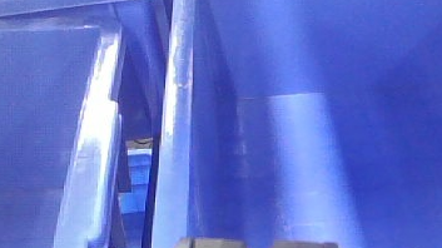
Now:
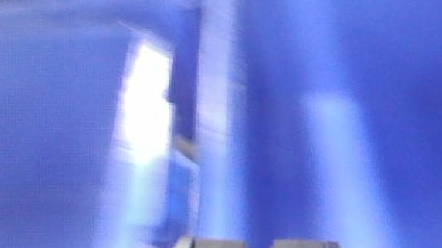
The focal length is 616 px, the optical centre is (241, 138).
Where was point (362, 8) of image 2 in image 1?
[327, 3]
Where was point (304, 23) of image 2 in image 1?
[268, 18]
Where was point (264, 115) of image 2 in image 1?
[228, 113]
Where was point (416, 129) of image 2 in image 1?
[382, 127]
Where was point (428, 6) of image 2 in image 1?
[394, 2]
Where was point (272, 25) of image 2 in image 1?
[235, 21]
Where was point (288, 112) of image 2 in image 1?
[253, 109]
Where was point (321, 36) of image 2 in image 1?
[285, 32]
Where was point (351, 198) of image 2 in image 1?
[315, 199]
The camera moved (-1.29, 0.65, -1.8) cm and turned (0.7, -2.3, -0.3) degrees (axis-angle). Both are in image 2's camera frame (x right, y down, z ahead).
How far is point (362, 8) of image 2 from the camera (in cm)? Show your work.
Same point in image 1: (327, 3)
Lens distortion: small
Without the rotation = (327, 3) rotated by (-0.7, 2.3, 0.3) degrees = (353, 11)
Parallax in x = 353 - 362 = -9 px, too small to triangulate
Estimated depth: about 62.0 cm
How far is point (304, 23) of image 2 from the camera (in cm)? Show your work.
Same point in image 1: (268, 18)
Lens distortion: small
Without the rotation = (268, 18) rotated by (-0.7, 2.3, 0.3) degrees = (293, 26)
Parallax in x = 293 - 304 = -11 px
Pixels from centre = 293 - 241 = 52 px
Depth = (focal length * move right - pixels from centre * move ahead) / parallax = (616 * (-1.29) - 52 * (-1.8)) / (-11) = (-794.64 - (-93.6)) / (-11) = -701.04 / (-11) = 63.7 cm
